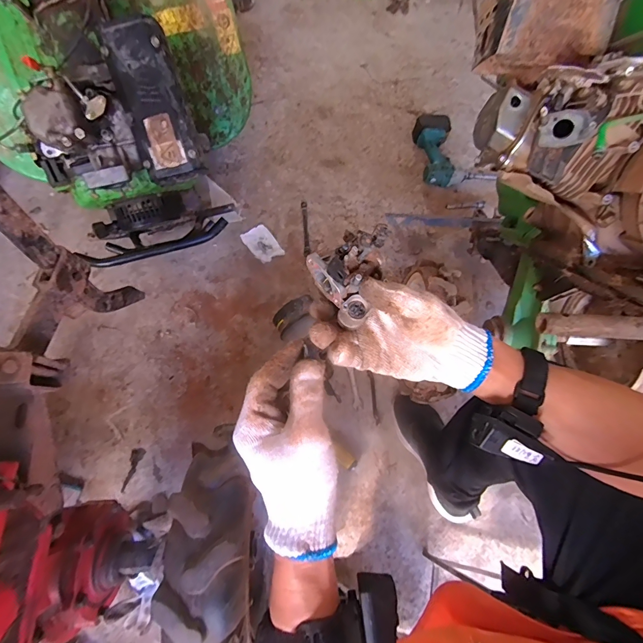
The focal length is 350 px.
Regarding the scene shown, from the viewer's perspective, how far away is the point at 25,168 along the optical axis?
0.86 meters

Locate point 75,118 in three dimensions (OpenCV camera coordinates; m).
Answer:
(-0.410, -0.337, 0.582)

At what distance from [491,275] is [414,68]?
106.9 cm

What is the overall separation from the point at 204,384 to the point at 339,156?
3.020 ft

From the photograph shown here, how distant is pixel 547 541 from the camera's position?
1.399ft

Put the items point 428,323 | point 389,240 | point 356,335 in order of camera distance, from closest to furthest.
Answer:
point 428,323, point 356,335, point 389,240

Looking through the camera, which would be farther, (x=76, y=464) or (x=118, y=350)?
(x=118, y=350)

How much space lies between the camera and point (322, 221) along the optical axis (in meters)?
1.10

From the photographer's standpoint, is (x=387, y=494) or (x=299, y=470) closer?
(x=299, y=470)

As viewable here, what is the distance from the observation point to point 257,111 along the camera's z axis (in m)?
1.28

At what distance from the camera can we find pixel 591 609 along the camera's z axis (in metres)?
0.38

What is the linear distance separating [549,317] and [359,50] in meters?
1.66

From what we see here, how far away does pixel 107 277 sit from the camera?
3.143 feet

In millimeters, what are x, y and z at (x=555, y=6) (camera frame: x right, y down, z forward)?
(269, -362, 401)

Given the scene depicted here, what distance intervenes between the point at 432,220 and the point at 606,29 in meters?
0.51

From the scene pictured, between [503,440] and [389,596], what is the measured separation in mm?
162

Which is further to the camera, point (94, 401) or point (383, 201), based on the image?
point (383, 201)

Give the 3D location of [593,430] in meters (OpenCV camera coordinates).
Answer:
(0.254, 0.101, 0.326)

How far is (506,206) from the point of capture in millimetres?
789

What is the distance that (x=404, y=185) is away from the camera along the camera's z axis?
120.7 cm

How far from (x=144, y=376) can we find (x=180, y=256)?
357 mm

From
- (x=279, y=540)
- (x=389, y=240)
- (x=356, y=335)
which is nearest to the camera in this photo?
(x=279, y=540)

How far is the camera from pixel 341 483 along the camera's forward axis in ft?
2.55
